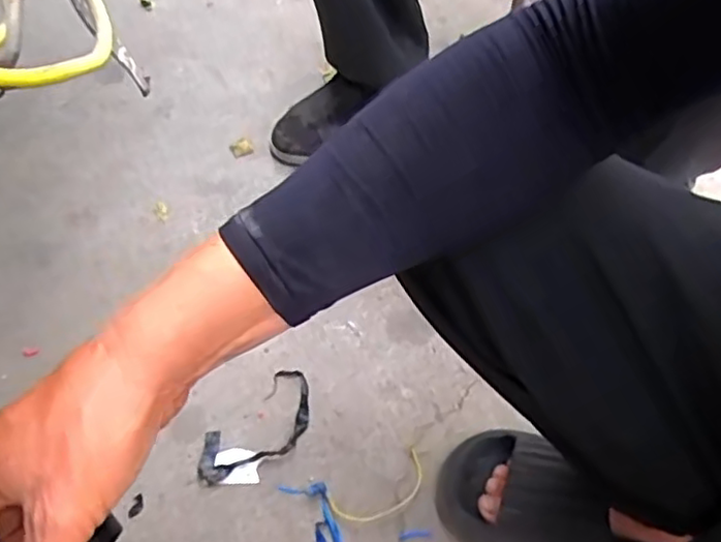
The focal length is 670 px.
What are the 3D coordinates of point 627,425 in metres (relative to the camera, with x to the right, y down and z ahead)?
(0.162, 0.094, 0.408)

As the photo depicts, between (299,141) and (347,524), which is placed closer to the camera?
(347,524)

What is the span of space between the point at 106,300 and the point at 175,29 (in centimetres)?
58.5

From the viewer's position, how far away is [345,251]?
0.988ft

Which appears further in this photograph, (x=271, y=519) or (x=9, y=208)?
(x=9, y=208)

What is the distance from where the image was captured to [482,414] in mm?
717

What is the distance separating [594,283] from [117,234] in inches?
25.20

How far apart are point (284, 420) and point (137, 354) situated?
17.48 inches

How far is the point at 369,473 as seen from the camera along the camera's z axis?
0.67 meters

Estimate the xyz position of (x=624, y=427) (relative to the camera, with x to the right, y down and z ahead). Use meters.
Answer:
(0.161, 0.095, 0.409)

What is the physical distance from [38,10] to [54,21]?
36 millimetres

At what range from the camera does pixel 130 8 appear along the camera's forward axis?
1.16 m

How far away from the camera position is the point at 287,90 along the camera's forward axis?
104.9cm

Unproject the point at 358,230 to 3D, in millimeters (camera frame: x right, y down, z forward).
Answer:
(-1, -18, 300)

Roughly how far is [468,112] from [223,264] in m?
0.13

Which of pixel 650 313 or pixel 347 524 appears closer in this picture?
pixel 650 313

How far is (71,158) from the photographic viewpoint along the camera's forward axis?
91.6cm

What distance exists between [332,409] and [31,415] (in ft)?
1.51

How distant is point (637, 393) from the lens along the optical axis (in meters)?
0.40

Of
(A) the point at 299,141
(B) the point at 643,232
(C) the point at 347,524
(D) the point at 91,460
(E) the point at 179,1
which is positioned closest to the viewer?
(D) the point at 91,460

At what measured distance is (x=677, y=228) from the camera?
39.2 centimetres

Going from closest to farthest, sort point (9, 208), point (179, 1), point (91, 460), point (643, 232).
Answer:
point (91, 460) → point (643, 232) → point (9, 208) → point (179, 1)

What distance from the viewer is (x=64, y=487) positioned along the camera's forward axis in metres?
0.27
